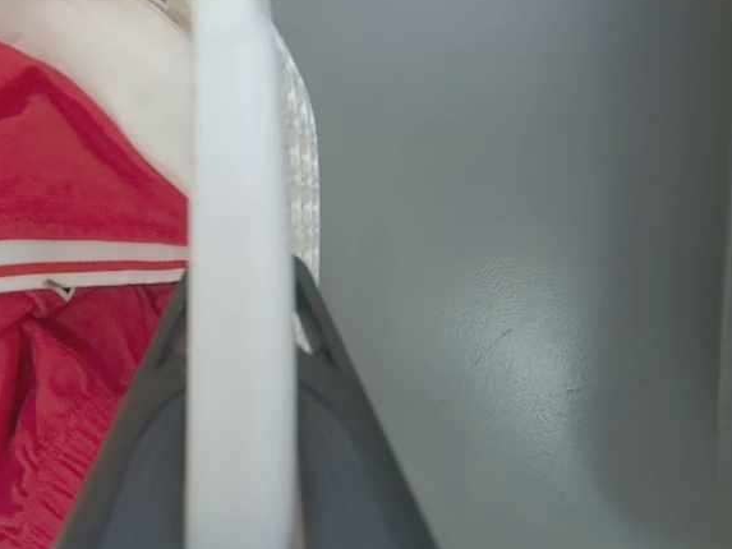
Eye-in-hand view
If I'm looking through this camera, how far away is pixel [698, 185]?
Estimated at 367 mm.
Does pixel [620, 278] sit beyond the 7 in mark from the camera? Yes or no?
yes
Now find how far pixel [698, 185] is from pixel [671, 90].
52 mm
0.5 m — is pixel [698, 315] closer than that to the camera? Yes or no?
yes
